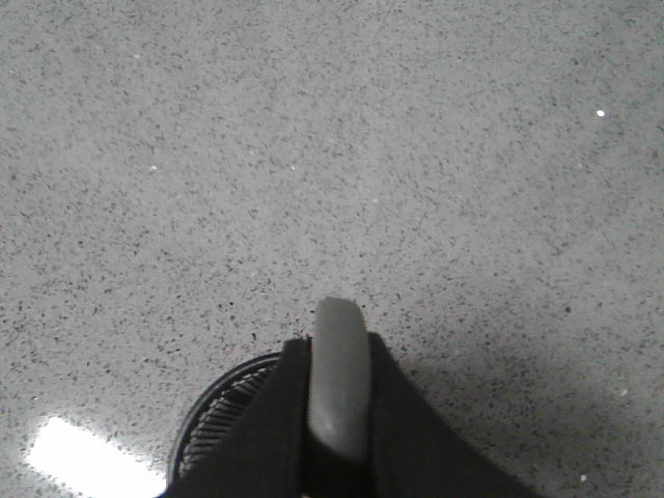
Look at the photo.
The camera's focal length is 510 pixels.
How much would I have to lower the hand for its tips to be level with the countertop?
About 17.4 centimetres.
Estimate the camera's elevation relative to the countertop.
About 29.4 centimetres.
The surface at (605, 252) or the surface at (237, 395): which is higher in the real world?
The surface at (237, 395).
